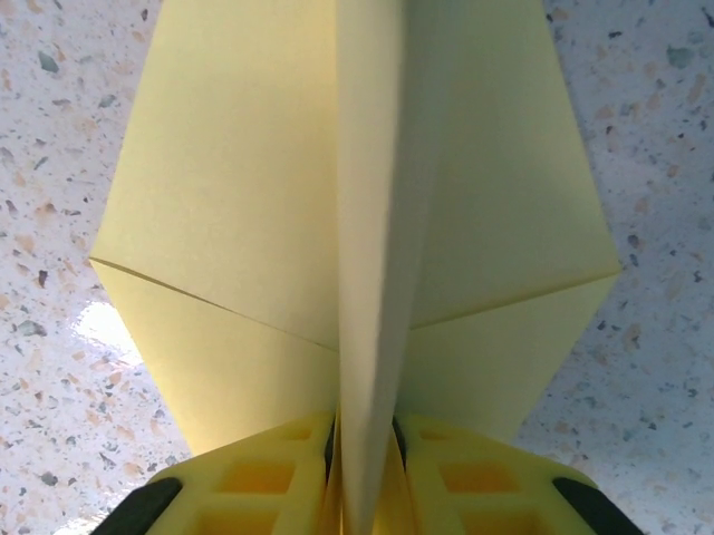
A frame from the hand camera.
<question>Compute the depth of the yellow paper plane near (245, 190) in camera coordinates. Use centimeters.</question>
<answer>About 8.4 cm.</answer>
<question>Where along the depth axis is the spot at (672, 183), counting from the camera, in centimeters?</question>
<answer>About 8.1 cm.</answer>
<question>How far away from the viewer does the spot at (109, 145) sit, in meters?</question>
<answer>About 0.084 m.</answer>
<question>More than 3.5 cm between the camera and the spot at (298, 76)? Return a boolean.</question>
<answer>True</answer>
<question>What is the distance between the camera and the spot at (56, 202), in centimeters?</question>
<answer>About 8.7 cm.</answer>
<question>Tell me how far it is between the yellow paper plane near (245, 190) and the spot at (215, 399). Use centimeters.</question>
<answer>About 4.5 cm.</answer>
